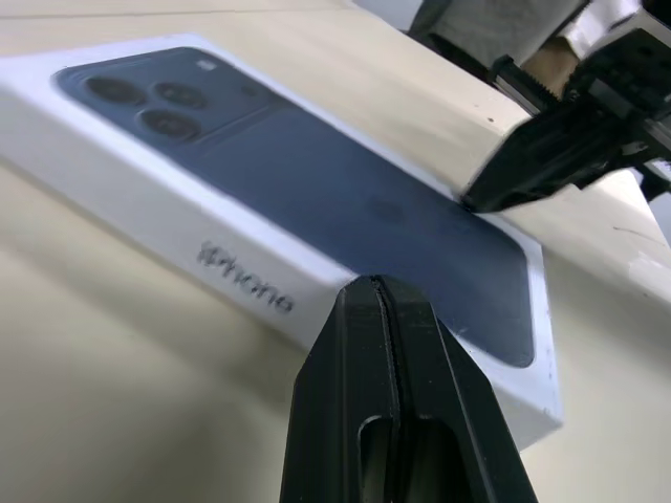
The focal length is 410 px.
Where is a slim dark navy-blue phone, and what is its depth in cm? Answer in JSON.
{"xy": [180, 79], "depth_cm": 14.5}
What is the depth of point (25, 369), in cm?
8.8
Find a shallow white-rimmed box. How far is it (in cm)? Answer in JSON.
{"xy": [187, 203], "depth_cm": 10.2}
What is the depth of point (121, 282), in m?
0.11
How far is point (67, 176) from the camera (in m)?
0.11
